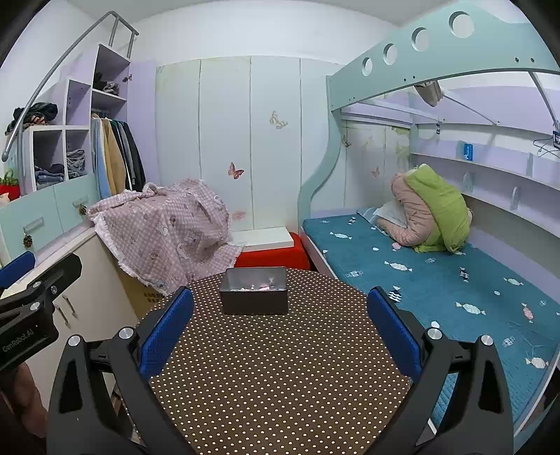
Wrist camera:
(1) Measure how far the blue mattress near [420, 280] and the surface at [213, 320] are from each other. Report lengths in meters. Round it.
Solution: 1.01
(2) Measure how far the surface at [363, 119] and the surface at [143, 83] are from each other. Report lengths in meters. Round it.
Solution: 1.83
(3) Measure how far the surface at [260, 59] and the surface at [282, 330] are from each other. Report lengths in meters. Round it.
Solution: 1.79
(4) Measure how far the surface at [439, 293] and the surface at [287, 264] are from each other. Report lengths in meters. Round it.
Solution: 1.04
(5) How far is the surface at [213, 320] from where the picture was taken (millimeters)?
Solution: 425
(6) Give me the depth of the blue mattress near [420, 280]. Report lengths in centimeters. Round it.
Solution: 92
